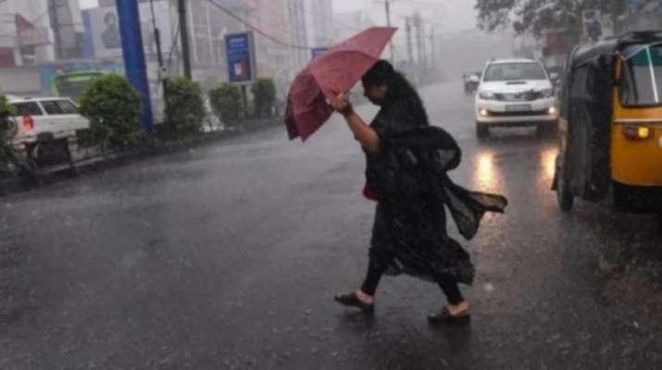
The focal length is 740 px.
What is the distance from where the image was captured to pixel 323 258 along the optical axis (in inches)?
249

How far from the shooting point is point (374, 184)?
4391 millimetres

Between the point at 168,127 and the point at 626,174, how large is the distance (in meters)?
16.5

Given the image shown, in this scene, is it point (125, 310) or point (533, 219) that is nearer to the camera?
point (125, 310)

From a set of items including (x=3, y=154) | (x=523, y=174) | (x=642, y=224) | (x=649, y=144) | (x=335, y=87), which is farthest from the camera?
(x=3, y=154)

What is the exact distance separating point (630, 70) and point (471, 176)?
4730 mm

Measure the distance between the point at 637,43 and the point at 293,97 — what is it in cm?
320

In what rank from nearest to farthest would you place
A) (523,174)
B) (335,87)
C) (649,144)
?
1. (335,87)
2. (649,144)
3. (523,174)

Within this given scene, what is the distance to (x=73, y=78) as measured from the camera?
36.9 metres

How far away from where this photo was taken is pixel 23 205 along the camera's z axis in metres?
11.0

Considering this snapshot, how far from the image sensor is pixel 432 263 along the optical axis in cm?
438

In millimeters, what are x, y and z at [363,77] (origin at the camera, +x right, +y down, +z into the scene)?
(183, -609, 4160)

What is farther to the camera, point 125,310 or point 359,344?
point 125,310

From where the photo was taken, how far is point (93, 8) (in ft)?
210

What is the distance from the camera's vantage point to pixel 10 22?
48.6m

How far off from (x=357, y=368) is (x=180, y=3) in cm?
1993

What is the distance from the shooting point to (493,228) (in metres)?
7.07

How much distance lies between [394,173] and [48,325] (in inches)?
103

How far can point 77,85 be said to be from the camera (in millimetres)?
37000

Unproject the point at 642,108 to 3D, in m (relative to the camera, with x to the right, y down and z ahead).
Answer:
(2.36, -0.58, 5.59)

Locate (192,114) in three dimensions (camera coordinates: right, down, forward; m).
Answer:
(-4.00, -2.04, 21.25)

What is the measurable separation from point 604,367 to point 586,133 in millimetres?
2911

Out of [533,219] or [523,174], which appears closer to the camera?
[533,219]
